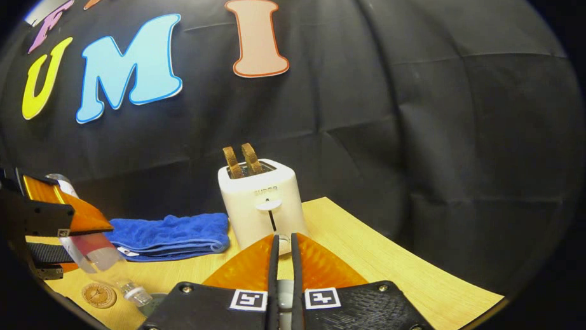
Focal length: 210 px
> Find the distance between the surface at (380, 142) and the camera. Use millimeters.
469 mm
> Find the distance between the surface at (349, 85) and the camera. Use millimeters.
480 mm
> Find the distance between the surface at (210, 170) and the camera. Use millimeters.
459 mm
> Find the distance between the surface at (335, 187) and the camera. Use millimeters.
558 mm
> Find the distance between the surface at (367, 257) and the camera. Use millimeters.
264 mm
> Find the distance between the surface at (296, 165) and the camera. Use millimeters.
538 mm
